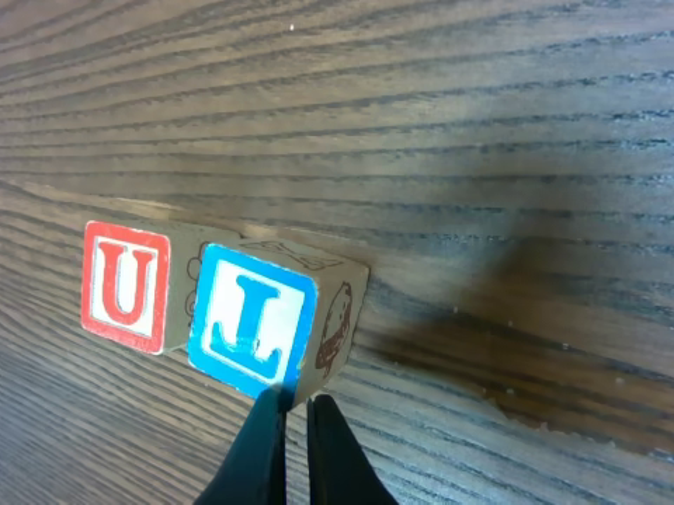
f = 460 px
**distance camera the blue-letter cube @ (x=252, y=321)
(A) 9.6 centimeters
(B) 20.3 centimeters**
(A)

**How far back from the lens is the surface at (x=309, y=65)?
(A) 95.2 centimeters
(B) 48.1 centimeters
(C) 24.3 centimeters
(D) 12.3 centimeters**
(D)

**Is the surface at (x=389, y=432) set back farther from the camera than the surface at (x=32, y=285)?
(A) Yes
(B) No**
(B)

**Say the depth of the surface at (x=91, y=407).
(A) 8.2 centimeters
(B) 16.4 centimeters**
(B)

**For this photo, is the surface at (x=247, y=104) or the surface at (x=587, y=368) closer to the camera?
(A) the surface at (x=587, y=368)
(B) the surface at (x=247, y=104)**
(A)

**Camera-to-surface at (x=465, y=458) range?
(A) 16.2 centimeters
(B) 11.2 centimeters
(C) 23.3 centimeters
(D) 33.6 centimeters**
(B)

